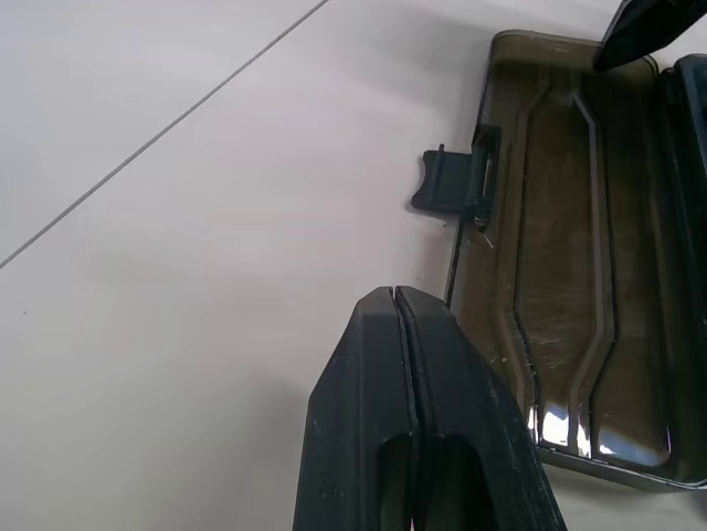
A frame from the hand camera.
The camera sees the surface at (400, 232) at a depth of 0.177 meters.
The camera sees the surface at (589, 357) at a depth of 0.141 meters.
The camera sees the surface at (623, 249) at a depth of 0.164 meters.
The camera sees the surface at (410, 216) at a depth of 0.182 meters.
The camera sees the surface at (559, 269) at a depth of 0.160 meters.
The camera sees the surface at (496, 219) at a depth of 0.172 meters.
